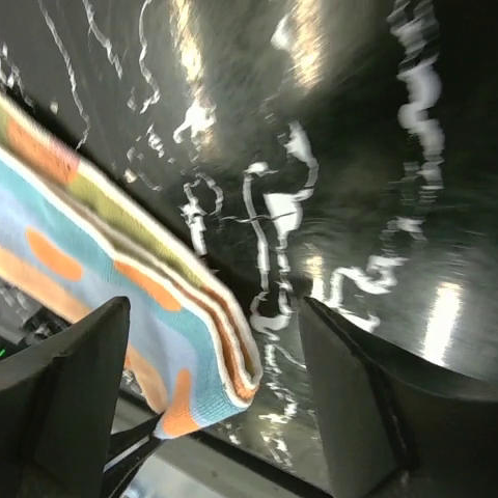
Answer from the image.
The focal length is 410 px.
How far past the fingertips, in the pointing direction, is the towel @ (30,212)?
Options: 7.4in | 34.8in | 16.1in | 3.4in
3.4in
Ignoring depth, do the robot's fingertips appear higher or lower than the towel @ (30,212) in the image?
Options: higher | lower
lower
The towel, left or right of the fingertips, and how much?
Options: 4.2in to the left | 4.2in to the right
4.2in to the left
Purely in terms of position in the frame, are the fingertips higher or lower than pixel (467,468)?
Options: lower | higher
higher
